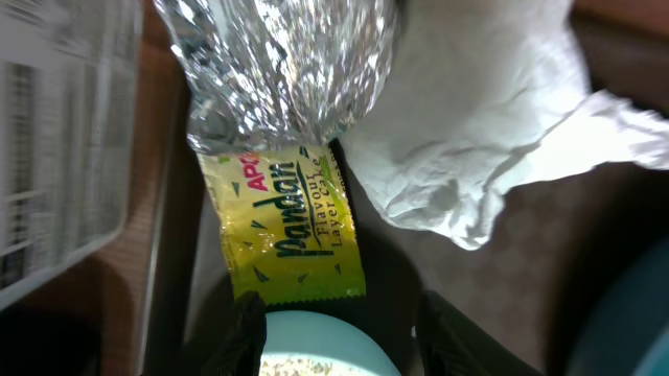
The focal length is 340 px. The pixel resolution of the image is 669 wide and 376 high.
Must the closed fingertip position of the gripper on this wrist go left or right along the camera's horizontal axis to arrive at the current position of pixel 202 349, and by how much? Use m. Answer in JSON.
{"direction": "left", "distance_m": 0.024}

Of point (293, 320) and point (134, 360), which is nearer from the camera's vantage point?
point (293, 320)

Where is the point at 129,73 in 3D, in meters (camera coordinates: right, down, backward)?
(-0.075, -0.042, -0.121)

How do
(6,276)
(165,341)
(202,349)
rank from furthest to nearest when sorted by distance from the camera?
(165,341) → (6,276) → (202,349)

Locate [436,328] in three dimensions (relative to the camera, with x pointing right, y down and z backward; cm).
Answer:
(2.3, 3.2, -7.8)

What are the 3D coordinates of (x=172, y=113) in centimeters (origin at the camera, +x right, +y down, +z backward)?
(-6.7, -3.1, -13.7)

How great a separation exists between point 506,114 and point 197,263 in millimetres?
139

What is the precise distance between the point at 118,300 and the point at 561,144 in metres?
0.194

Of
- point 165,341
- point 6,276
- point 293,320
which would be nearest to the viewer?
point 6,276

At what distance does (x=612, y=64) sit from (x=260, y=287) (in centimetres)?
17.2

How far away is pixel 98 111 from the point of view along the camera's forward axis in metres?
0.108

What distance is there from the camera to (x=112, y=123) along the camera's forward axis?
0.117 meters

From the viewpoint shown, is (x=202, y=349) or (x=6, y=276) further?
(x=6, y=276)

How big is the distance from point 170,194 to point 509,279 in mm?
154

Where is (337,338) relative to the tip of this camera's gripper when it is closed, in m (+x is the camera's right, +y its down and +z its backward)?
(0.001, 0.019, -0.024)

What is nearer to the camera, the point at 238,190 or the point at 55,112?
the point at 55,112

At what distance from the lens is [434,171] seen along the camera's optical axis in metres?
0.137

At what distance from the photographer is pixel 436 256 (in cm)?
15.1

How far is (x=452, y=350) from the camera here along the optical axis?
0.069 m

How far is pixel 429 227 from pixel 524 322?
7.1cm

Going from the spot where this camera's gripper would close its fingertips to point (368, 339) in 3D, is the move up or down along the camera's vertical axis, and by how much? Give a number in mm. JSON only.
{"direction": "down", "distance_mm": 29}

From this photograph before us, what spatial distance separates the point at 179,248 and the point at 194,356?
96 millimetres

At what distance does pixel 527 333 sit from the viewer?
160 millimetres

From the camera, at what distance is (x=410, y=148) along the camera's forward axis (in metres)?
0.131

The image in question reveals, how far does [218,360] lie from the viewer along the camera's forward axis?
0.214ft

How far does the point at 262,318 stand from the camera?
0.335ft

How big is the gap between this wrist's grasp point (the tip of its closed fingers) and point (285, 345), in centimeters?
2.6
